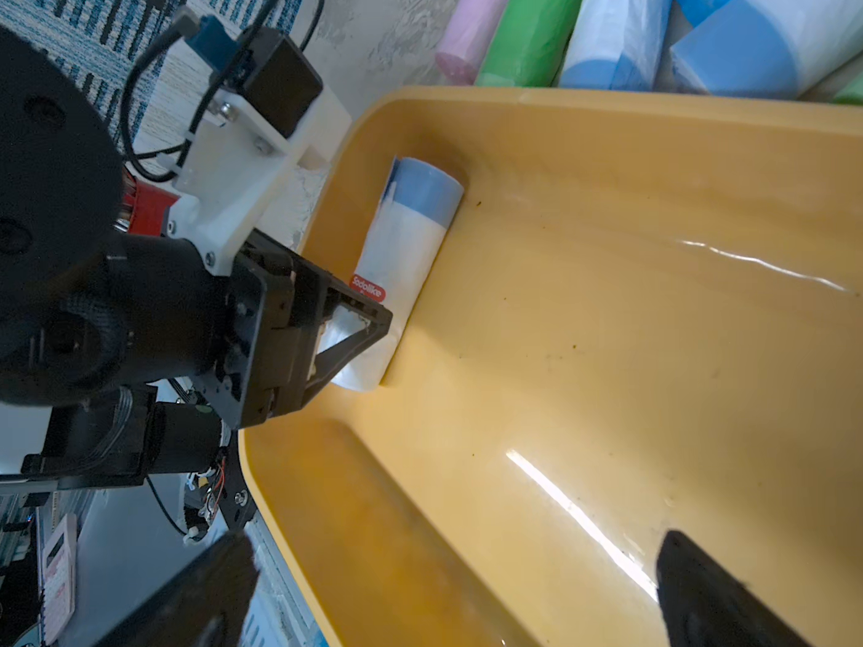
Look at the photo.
Where is the green roll located at (525, 54) vertically relative to where my hand is pointing, in the wrist camera image?
[A] 11.1 cm up [B] 11.1 cm down
Answer: [A]
Report the distance the green roll located at (525, 54) lies ahead of the fingertips along the gripper's heading.
[A] 22.4 cm [B] 3.2 cm [C] 11.7 cm [D] 6.1 cm
Answer: [A]
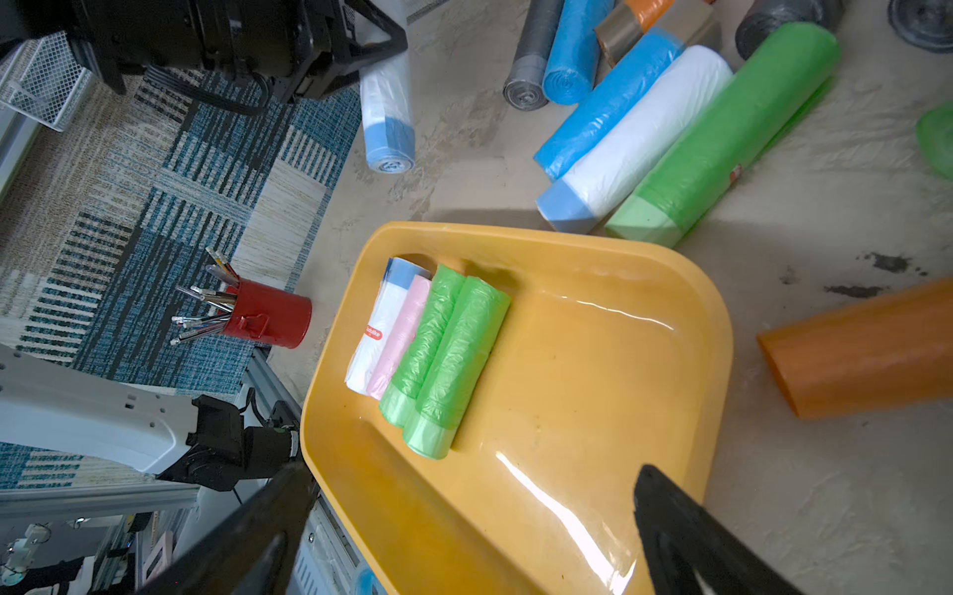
Where is the blue roll located at (607, 104) vertically relative to where my hand is pointing, in the wrist camera image?
[A] 9.7 cm up [B] 9.7 cm down
Answer: [A]
Report the distance the shallow yellow-orange tray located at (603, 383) lies ahead of the fingertips along the gripper's heading.
[A] 13.0 cm [B] 24.1 cm [C] 7.1 cm [D] 44.4 cm
Answer: [A]
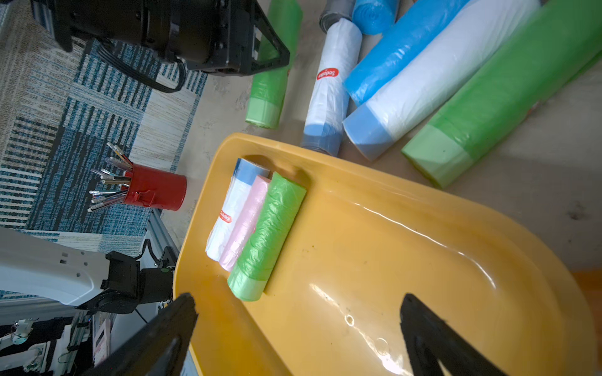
Where is the blue roll located at (429, 14) vertically relative to where my hand is pointing, in the wrist camera image?
[A] 13.1 cm down [B] 13.1 cm up
Answer: [B]
Report the distance the shallow yellow-orange tray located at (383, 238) lies ahead of the fingertips along the gripper's heading.
[A] 9.8 cm [B] 4.7 cm
Answer: [A]
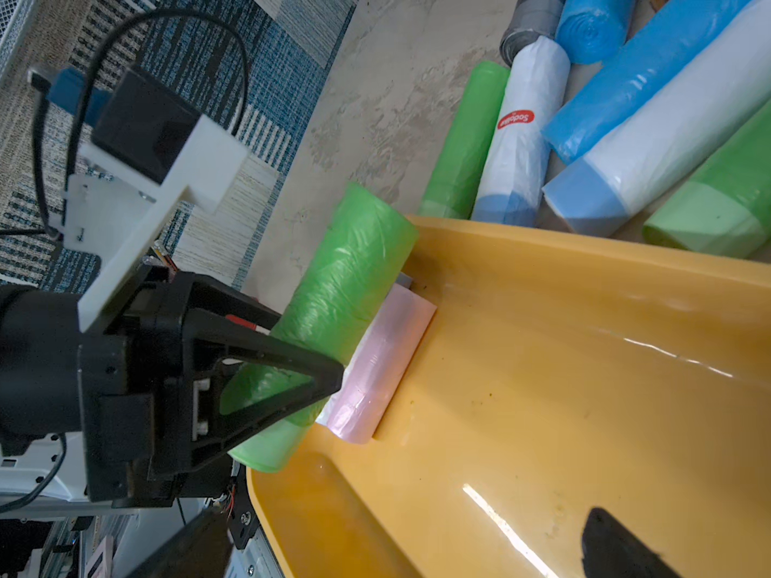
Where is the green roll located at (769, 160) vertically relative to where my hand is pointing, in the wrist camera image?
[A] 7.6 cm up [B] 7.6 cm down
Answer: [A]
Report the distance the green roll located at (769, 160) lies ahead of the fingertips along the gripper's heading.
[A] 18.5 cm [B] 11.3 cm
Answer: [B]
